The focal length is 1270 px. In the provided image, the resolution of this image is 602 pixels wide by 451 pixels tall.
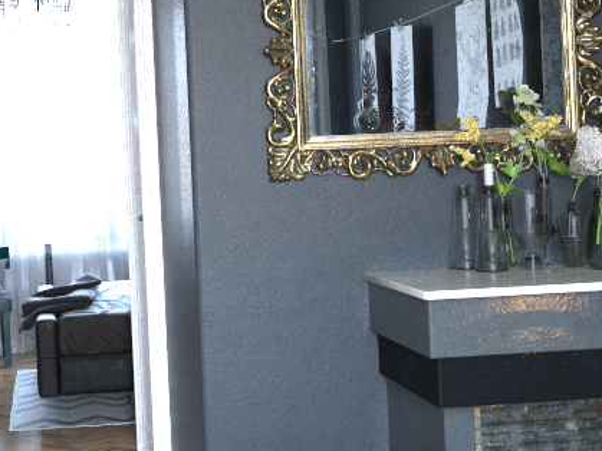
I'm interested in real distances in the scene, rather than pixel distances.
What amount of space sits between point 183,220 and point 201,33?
64 centimetres

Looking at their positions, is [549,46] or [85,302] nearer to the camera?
[549,46]

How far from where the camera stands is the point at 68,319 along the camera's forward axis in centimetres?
666

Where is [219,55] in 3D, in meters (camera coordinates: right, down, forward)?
(-0.24, -0.51, 3.76)

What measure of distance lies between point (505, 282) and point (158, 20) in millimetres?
1753

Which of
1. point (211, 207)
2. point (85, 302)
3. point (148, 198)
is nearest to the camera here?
point (211, 207)

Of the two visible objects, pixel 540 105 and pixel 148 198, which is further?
pixel 148 198

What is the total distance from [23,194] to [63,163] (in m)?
0.38

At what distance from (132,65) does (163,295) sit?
1.34m

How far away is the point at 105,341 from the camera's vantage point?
6683mm

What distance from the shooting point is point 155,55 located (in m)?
4.72

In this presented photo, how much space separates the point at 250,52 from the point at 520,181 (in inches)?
35.9

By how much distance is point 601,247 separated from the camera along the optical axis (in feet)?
12.0

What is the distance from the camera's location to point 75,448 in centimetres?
602

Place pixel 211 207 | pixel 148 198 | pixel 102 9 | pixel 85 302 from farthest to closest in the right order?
pixel 102 9
pixel 85 302
pixel 148 198
pixel 211 207

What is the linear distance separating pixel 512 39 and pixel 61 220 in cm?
590

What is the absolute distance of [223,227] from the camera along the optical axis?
3.78 m

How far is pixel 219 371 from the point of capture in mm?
3798

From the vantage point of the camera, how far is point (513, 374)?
3.36 metres

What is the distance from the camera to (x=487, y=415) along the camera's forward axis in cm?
392

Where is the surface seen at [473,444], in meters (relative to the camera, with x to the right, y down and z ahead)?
(0.44, 0.56, 3.38)

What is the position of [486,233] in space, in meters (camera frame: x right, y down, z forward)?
(0.53, 0.02, 3.74)

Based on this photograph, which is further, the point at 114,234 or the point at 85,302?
the point at 114,234
